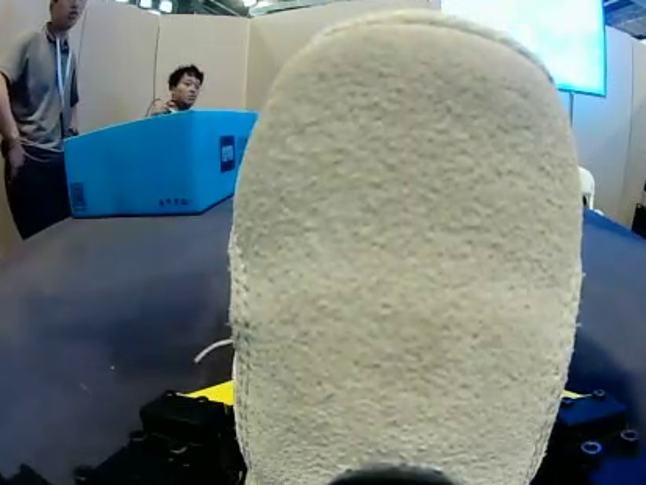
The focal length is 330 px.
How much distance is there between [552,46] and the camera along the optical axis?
121.6 cm

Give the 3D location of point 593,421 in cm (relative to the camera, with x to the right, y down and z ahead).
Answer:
(6.3, 4.4, 5.1)

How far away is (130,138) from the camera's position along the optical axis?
1.332 ft

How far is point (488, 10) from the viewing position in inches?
55.90

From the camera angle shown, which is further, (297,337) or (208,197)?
(208,197)

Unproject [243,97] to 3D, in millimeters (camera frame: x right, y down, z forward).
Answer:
(-722, -1221, 2592)

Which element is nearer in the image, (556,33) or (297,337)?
(297,337)

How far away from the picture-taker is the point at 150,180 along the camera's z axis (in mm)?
426

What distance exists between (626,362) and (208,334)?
0.24 m

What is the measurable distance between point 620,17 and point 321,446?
272.3 cm

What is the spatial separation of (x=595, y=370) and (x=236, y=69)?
2.92 m

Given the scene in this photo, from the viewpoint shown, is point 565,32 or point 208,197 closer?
point 208,197

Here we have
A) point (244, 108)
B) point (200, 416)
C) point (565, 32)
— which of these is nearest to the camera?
point (200, 416)

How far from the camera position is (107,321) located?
0.19m

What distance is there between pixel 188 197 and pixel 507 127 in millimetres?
442

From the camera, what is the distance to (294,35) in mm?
2250

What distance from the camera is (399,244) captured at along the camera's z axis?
4.6cm

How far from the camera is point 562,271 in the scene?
0.04 metres

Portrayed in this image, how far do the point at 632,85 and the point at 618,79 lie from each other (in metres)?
0.15

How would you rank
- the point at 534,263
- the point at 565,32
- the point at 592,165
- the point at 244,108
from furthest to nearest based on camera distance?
the point at 244,108 > the point at 592,165 > the point at 565,32 > the point at 534,263

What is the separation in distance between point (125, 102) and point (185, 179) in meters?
2.23

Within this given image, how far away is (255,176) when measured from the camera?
0.167 feet

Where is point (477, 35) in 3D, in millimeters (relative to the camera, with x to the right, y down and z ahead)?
(24, -35, 43)
